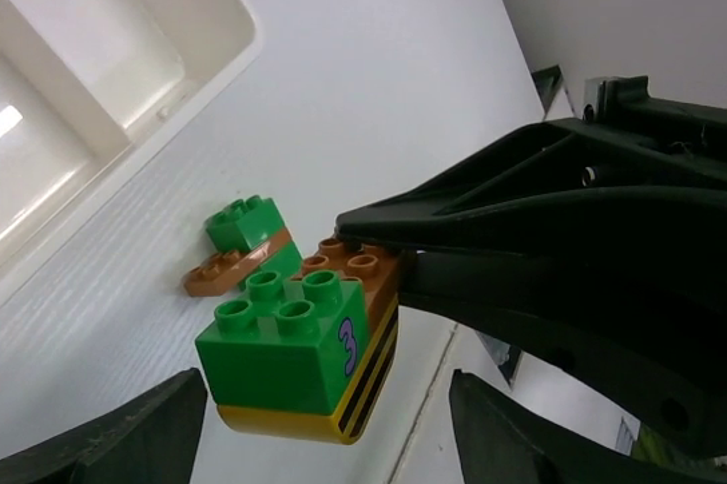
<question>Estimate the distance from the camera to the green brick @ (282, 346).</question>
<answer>about 112mm</answer>
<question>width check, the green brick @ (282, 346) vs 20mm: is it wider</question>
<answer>yes</answer>
